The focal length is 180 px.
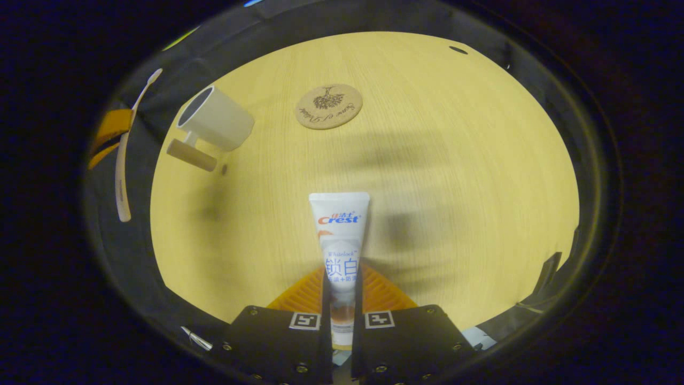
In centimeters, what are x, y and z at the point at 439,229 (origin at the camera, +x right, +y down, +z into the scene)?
(9.3, 3.6, 14.4)

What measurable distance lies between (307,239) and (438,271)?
13.9 centimetres

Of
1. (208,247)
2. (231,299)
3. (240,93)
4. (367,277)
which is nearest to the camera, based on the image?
(367,277)

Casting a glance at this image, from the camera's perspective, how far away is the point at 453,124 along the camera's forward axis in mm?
158

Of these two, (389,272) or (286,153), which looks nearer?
(389,272)

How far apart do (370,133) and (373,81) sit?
0.11 meters

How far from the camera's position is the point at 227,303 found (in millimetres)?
174

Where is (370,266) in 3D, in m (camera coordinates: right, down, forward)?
(0.027, 0.076, 0.151)

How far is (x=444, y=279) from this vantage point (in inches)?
5.17

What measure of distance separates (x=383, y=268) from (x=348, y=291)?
0.155 feet

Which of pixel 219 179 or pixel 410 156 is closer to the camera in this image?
pixel 410 156

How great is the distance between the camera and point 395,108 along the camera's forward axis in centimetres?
17.8

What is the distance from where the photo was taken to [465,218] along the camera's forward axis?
0.14 meters

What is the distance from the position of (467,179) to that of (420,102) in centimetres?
12.3

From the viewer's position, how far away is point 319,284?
10.9cm

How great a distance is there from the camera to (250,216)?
18.8 centimetres

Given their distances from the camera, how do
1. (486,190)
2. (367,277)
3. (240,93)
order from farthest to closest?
(240,93) → (486,190) → (367,277)

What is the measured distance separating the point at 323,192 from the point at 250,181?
102mm

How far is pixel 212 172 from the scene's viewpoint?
221mm

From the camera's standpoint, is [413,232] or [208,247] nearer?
[413,232]

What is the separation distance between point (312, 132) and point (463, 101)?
0.719 feet

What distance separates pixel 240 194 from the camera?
7.77 inches

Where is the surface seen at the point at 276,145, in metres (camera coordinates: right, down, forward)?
(-0.086, -0.075, 0.200)
